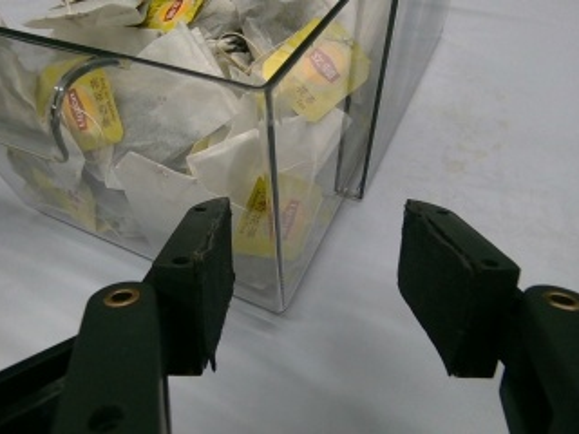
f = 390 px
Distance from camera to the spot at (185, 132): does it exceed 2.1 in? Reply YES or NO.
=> YES
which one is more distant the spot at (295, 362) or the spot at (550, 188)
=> the spot at (550, 188)
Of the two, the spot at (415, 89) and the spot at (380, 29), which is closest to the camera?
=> the spot at (380, 29)
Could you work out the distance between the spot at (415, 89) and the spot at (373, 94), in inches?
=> 4.7 in
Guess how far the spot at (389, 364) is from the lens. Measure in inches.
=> 5.6 in
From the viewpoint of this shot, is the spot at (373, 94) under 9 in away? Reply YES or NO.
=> YES
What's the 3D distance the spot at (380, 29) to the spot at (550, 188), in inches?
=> 5.0 in
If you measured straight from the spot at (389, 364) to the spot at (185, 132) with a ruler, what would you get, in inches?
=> 4.2 in
